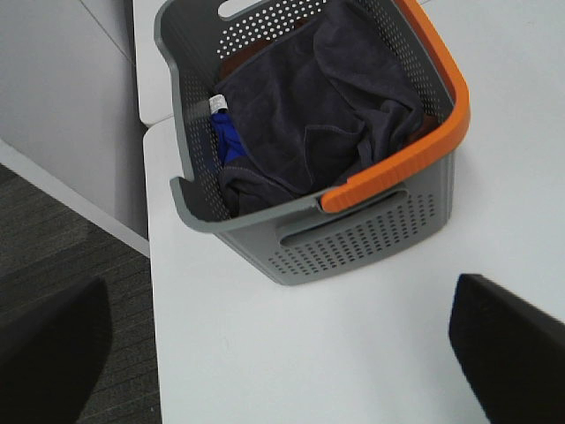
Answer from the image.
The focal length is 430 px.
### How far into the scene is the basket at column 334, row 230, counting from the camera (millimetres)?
approximately 390 mm

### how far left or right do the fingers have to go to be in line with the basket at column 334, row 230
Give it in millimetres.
51 mm right

